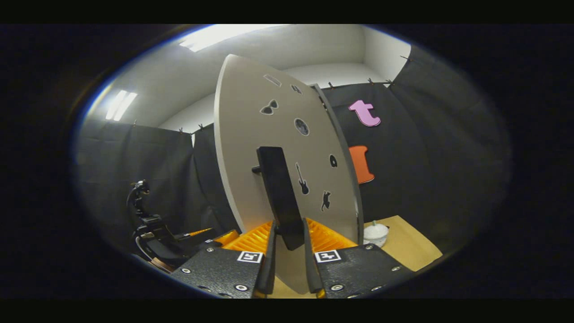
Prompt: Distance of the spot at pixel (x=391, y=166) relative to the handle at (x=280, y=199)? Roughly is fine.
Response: around 96cm

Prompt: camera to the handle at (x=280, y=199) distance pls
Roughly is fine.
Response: around 12cm

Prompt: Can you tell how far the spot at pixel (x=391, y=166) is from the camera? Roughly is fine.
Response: around 78cm

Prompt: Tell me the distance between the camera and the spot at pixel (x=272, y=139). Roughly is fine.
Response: around 17cm

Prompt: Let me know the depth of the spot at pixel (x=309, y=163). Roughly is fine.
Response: around 20cm

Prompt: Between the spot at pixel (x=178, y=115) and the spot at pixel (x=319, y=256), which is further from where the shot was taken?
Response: the spot at pixel (x=178, y=115)

